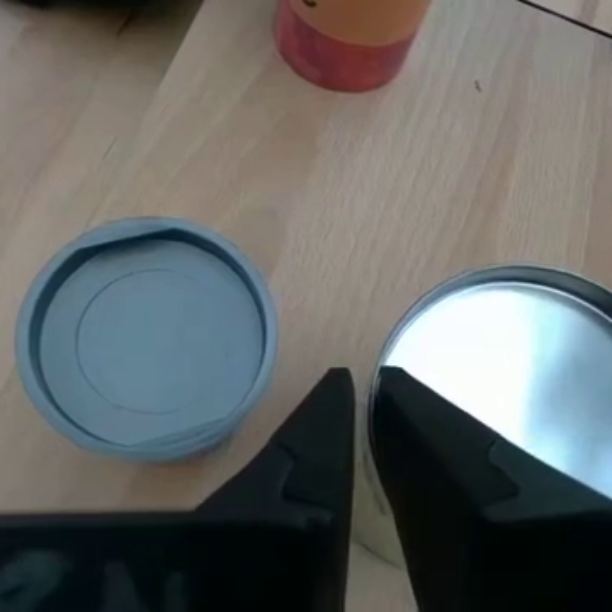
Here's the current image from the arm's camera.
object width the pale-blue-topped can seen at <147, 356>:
6.3 cm.
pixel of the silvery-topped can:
<541, 400>
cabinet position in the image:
Cabinet not found.
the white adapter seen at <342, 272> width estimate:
Not in view.
